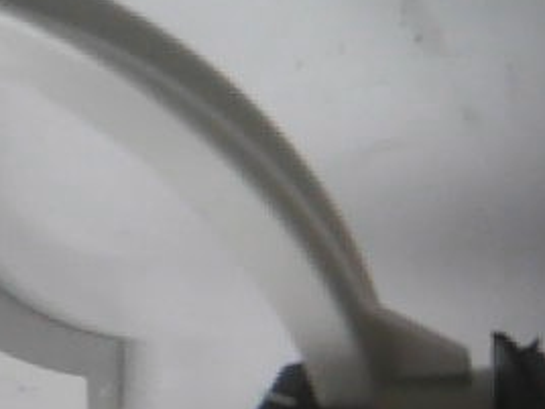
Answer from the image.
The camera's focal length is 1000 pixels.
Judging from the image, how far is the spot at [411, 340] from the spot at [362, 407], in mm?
9 millimetres
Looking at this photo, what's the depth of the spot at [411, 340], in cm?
10.7 centimetres
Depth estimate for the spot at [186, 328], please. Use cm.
24.7 centimetres
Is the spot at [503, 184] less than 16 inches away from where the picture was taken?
Yes
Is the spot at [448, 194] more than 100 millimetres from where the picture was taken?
Yes
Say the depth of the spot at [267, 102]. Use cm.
22.8 centimetres
